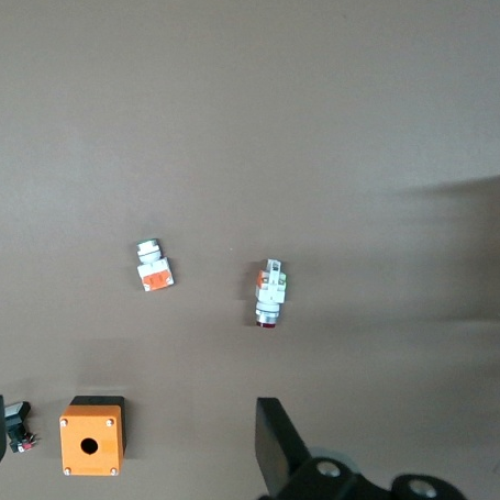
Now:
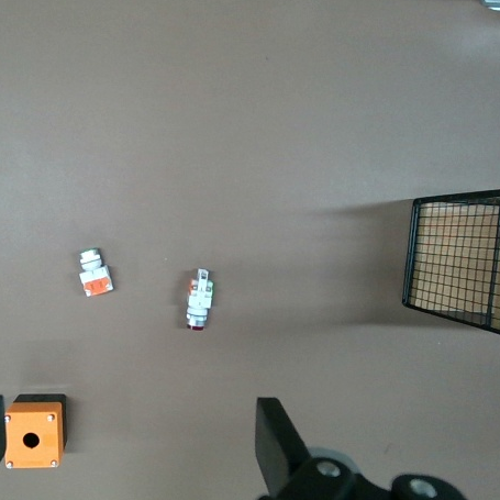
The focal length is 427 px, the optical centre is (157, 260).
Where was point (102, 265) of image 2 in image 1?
[162, 257]
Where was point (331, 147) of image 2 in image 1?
[423, 115]
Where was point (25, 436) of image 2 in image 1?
[83, 442]
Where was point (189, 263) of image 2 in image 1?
[257, 253]
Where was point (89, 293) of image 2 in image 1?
[148, 288]
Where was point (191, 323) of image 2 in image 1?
[261, 320]
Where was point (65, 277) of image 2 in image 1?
[122, 271]
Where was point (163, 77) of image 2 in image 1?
[225, 46]
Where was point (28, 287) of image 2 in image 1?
[82, 282]
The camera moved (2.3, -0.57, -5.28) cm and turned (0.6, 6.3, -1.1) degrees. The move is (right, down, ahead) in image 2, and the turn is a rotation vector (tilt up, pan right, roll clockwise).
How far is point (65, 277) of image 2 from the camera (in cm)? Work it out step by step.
In image 1: (122, 271)
Lens distortion: small
With the camera's turn undone = (122, 271) rotated by (-0.6, -6.3, 1.1) degrees = (74, 275)
Parallax in x = 74 − 65 = 9 px, too small to triangulate
Estimated depth ≈ 60.6 cm
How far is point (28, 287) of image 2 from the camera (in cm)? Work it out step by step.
In image 1: (82, 282)
Lens distortion: small
With the camera's turn undone = (82, 282) rotated by (-0.6, -6.3, 1.1) degrees = (32, 285)
Parallax in x = 32 − 28 = 4 px, too small to triangulate
Estimated depth ≈ 60.6 cm
